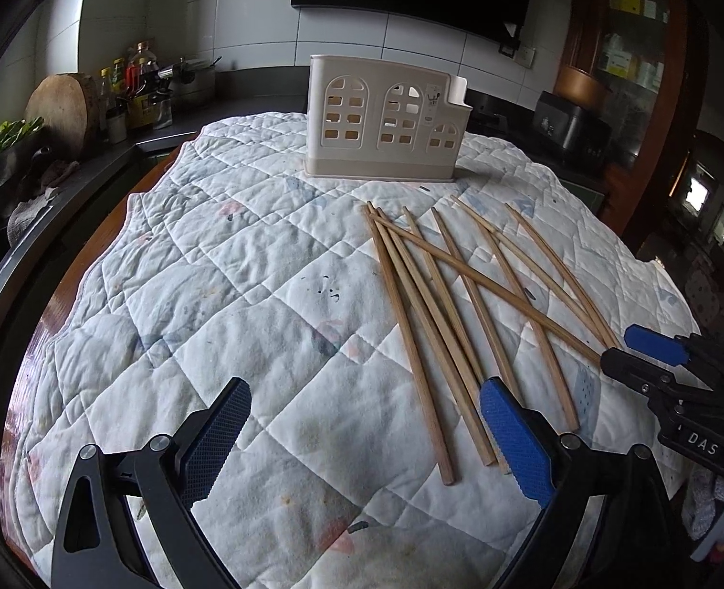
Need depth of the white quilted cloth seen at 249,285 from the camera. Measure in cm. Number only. 19
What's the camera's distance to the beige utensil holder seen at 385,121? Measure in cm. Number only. 28
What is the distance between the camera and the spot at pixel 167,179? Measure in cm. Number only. 31
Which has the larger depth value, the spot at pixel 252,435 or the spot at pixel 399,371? spot at pixel 399,371
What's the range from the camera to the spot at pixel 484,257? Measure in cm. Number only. 25
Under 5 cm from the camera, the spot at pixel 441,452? no
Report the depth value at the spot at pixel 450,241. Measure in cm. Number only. 25
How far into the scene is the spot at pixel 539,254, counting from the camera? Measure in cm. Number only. 27
